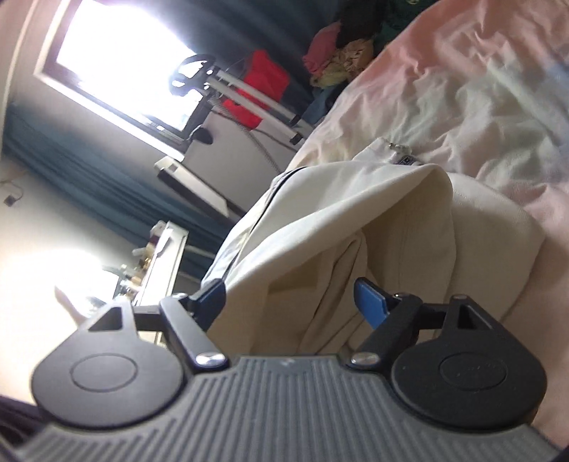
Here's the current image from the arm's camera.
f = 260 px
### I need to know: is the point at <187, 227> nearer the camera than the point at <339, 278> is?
No.

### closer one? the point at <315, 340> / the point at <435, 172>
The point at <435, 172>.

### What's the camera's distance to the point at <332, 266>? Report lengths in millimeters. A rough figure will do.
219 mm.

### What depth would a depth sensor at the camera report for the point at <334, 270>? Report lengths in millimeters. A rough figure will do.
220 mm.

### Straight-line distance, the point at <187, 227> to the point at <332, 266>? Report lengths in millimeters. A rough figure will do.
1729 mm.

